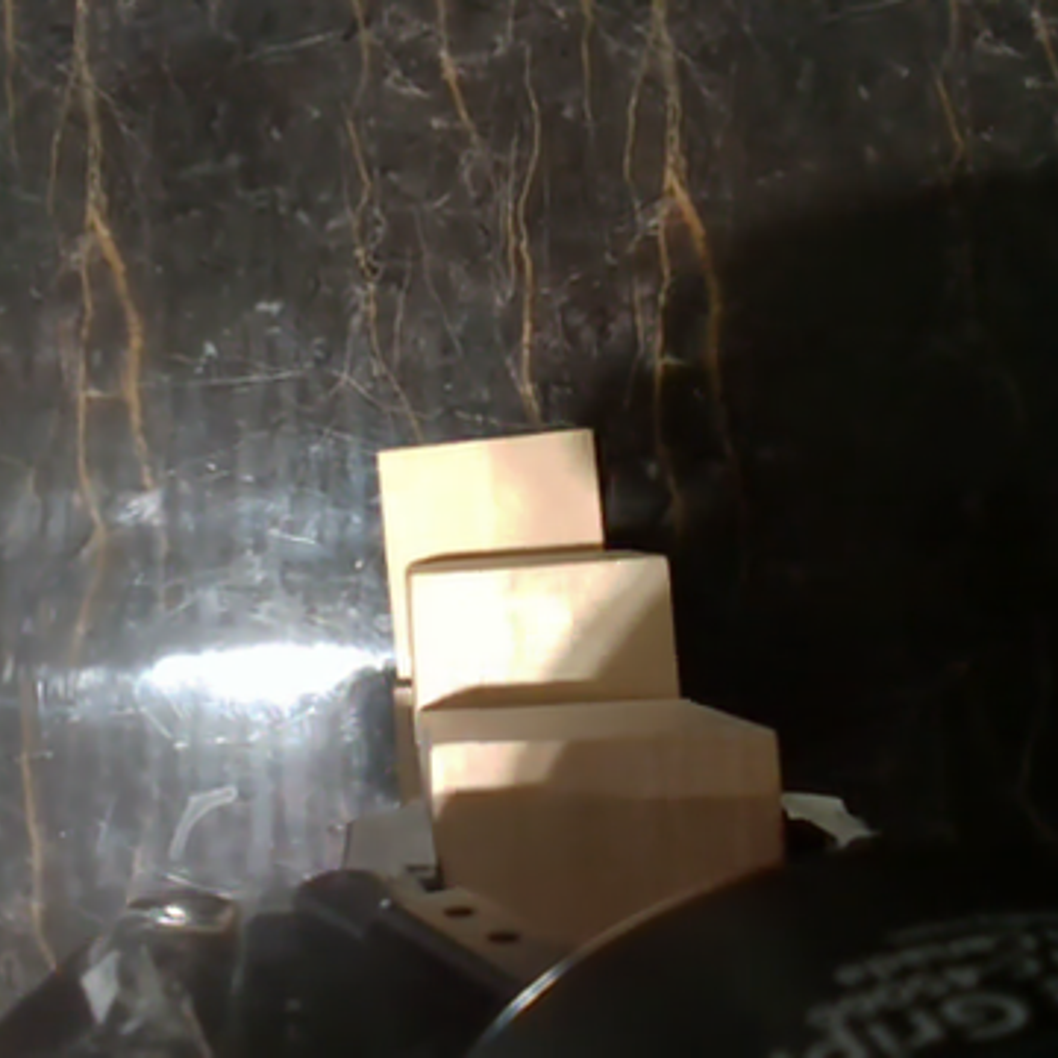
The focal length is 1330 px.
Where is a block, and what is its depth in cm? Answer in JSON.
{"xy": [603, 797], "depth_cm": 17.4}
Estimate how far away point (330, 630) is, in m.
0.338
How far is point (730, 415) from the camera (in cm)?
33.5
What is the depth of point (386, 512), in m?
0.290
